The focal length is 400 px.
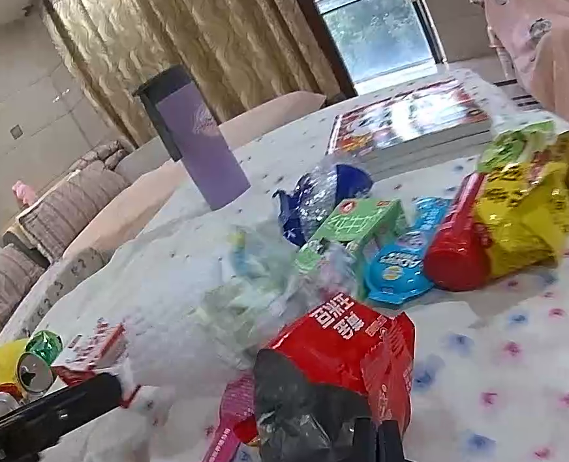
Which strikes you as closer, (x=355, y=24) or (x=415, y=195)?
(x=415, y=195)

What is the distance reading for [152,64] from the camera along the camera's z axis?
7.887 feet

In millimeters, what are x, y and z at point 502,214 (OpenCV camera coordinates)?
(101, -12, 170)

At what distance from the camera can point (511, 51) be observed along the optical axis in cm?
144.2

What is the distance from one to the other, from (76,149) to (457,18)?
3195 millimetres

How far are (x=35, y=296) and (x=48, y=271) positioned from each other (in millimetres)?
312

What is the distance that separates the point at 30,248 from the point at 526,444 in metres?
2.570

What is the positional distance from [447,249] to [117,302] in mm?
397

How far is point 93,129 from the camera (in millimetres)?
2829

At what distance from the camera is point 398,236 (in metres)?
0.254

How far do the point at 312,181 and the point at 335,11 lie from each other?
143.93 inches

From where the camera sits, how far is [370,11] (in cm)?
323.2

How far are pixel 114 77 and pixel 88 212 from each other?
3.279 feet

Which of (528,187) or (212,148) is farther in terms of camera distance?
(212,148)

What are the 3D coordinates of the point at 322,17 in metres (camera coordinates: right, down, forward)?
(0.150, -1.311, 2.192)

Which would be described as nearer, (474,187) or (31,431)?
(31,431)

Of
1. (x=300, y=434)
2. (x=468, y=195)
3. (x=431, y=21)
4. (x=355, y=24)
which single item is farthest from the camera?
(x=355, y=24)

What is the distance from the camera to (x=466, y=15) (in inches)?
111.04

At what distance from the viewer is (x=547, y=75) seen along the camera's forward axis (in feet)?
3.573

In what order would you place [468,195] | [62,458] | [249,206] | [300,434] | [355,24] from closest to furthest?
[300,434] < [468,195] < [62,458] < [249,206] < [355,24]

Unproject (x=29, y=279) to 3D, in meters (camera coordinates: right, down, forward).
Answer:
(-1.429, 0.166, 1.905)

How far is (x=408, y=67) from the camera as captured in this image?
340.3 cm

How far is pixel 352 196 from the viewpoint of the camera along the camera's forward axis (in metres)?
0.303
